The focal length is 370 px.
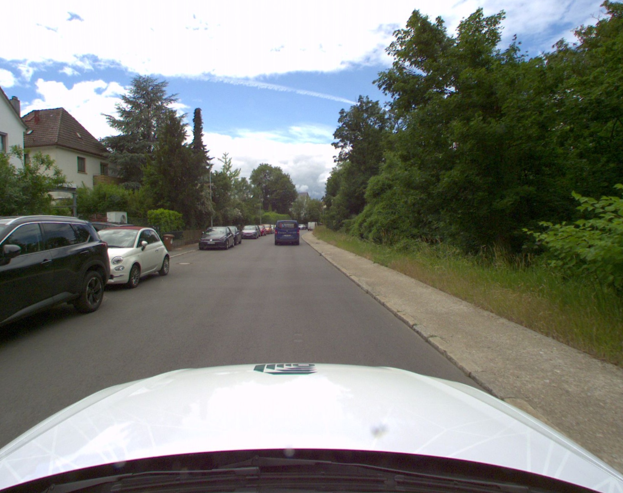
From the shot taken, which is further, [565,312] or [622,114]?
[622,114]

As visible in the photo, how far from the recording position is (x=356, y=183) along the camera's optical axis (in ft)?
127

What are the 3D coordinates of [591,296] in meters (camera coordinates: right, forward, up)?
(3.50, 5.11, -0.61)

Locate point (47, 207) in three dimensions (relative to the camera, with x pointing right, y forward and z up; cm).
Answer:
(-743, 981, 107)

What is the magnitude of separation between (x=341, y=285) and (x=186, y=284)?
403 cm

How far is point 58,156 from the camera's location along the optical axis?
30273 mm

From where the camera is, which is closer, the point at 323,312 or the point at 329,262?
the point at 323,312

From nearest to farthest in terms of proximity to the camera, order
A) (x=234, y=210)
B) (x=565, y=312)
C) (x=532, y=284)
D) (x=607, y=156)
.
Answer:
(x=565, y=312) < (x=532, y=284) < (x=607, y=156) < (x=234, y=210)

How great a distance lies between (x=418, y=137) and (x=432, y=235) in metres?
11.8

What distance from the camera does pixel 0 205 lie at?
8.09 m

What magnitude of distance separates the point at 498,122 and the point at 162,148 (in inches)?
845

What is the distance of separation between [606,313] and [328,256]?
13.5 m

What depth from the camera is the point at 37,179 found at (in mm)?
9458

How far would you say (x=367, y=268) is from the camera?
1251 cm

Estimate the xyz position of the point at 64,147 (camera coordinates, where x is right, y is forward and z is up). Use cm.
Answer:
(-2148, 3010, 844)

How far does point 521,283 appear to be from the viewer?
6657mm

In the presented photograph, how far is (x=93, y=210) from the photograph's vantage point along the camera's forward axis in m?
25.7

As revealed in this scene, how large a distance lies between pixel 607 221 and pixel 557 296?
123 centimetres

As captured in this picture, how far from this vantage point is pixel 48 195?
996 centimetres

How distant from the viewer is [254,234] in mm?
39446

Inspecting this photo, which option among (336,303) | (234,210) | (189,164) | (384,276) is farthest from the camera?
(234,210)

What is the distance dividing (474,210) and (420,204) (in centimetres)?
254

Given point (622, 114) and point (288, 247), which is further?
point (288, 247)
